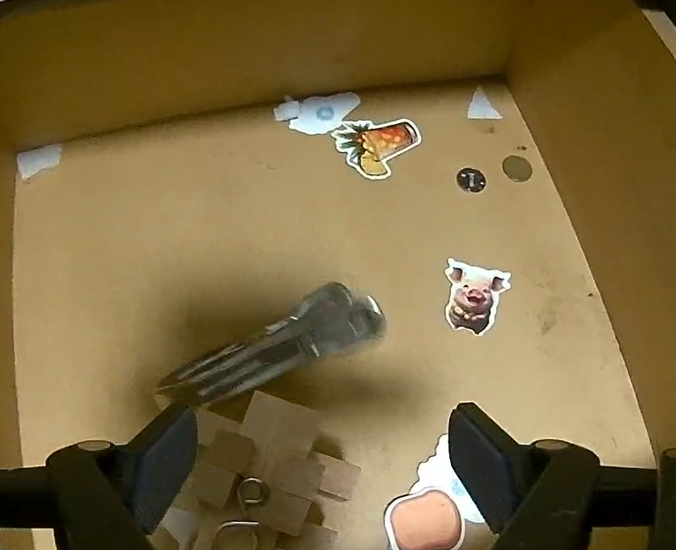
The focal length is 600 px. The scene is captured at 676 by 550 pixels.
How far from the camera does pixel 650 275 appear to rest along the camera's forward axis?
0.943 ft

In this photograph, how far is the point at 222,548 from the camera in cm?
22.9

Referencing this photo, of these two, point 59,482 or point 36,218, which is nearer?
point 59,482

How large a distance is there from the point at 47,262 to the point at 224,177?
0.117 m

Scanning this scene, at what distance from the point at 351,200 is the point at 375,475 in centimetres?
15.7

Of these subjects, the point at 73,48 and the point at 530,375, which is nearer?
the point at 73,48

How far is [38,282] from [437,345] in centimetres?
22.6

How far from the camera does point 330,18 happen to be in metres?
0.315

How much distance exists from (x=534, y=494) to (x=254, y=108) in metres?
0.332

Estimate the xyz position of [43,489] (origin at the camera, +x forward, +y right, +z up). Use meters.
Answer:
(0.086, -0.048, -0.035)

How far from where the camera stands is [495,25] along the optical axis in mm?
349

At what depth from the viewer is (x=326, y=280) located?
329 millimetres

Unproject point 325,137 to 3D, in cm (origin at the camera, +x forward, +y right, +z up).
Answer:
(36.7, -0.7, 8.5)

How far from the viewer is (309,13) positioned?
0.307 meters

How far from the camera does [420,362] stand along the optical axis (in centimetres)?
31.3

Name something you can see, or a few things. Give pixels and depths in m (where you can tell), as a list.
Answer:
- metal ring (241, 535)
- wooden blocks (273, 479): 0.230 m

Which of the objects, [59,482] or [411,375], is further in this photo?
[411,375]

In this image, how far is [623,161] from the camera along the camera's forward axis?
0.955 ft
